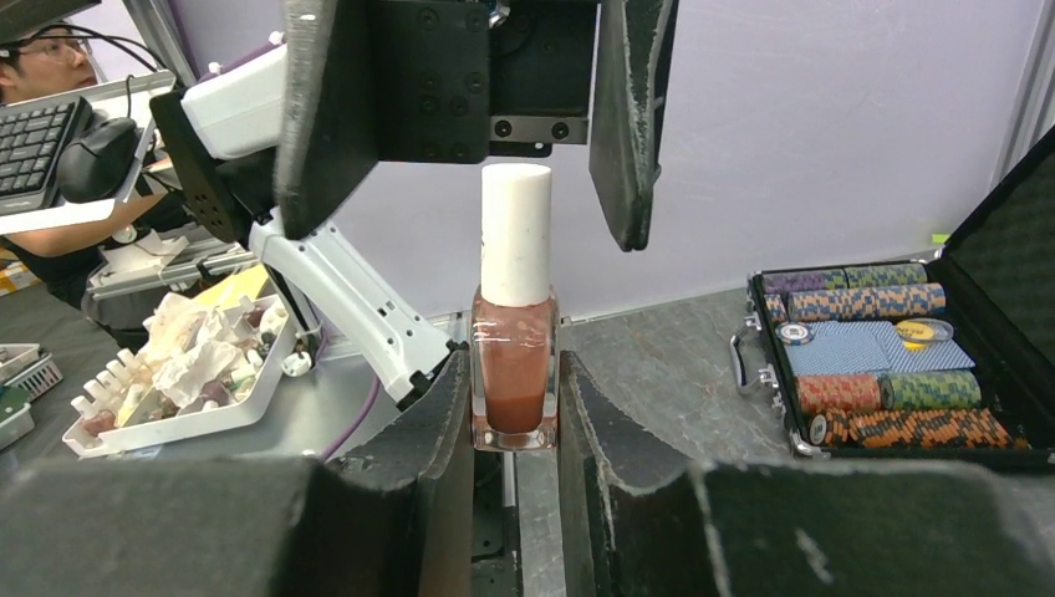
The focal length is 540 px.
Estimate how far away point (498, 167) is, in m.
0.12
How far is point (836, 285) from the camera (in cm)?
63.0
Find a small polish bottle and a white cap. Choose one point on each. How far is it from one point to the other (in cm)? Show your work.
Small polish bottle: at (514, 304), depth: about 11.9 cm
White cap: at (518, 183), depth: about 11.2 cm
Gap in the image plane: about 2.5 cm
Depth gap = 11.9 - 11.2 = 0.7 cm
Straight-line distance = sqrt(gap in the image plane^2 + depth gap^2) = sqrt(2.5^2 + 0.7^2) = 2.6 cm
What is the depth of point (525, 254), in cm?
11.7
